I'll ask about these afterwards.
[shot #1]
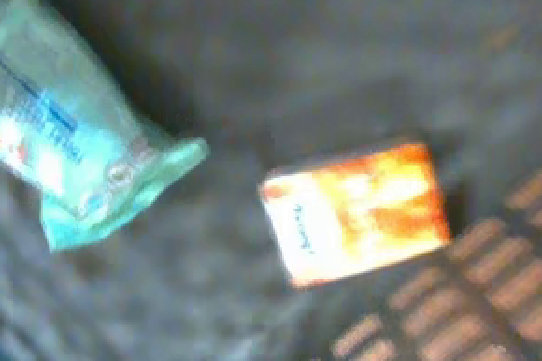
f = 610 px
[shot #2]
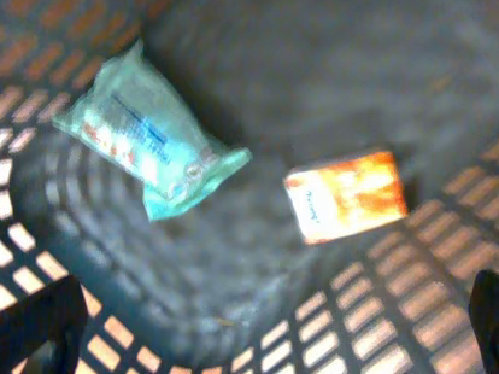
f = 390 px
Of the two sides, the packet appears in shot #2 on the left.
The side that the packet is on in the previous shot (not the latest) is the left.
